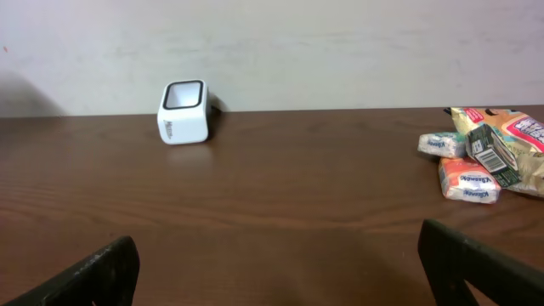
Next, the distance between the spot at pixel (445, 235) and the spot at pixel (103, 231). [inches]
15 inches.
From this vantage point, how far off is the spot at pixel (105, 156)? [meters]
0.50 meters.
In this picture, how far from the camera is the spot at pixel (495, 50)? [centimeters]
51 centimeters.
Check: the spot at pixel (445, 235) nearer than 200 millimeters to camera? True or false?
True.
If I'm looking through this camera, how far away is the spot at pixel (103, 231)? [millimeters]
340 millimeters.
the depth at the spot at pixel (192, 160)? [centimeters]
47 centimeters.
